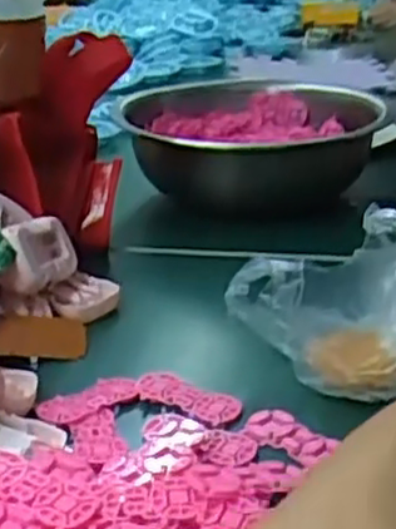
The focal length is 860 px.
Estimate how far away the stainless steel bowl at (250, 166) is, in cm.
97.0
